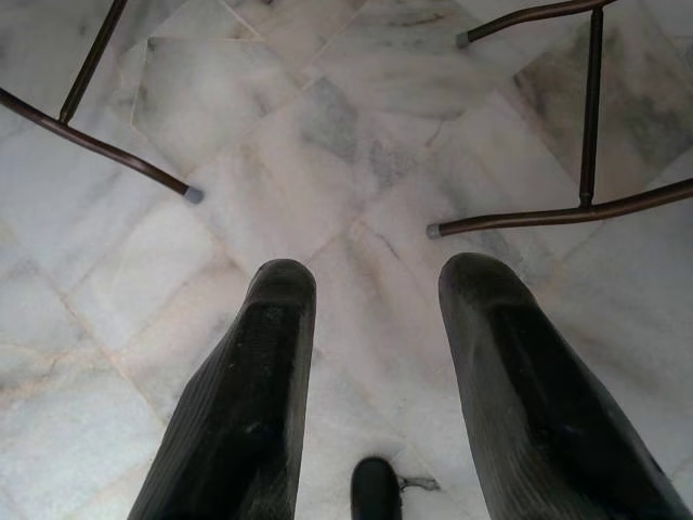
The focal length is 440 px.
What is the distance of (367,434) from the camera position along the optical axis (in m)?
0.673

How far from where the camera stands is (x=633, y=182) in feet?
2.650

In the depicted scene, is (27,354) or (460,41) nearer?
(27,354)

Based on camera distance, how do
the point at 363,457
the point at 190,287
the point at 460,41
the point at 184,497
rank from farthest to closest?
the point at 460,41, the point at 190,287, the point at 363,457, the point at 184,497

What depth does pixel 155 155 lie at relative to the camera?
83.3 cm

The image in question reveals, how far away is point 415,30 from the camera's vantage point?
901mm

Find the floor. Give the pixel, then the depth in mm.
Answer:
[357,130], 836 mm

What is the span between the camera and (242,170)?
2.674 ft

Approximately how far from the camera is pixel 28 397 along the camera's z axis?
710 mm

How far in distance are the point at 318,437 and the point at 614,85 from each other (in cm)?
85.3

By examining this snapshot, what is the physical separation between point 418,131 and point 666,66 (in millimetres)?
509

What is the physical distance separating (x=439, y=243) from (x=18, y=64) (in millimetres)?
927

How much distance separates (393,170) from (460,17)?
1.253ft

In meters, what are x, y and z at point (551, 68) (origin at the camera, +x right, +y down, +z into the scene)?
(0.400, -0.382, 0.871)

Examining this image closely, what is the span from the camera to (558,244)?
0.762m

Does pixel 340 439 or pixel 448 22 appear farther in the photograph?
pixel 448 22

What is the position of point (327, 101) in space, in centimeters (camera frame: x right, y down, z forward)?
(-4.6, -31.0, 85.7)

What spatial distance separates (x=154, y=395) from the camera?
0.703m
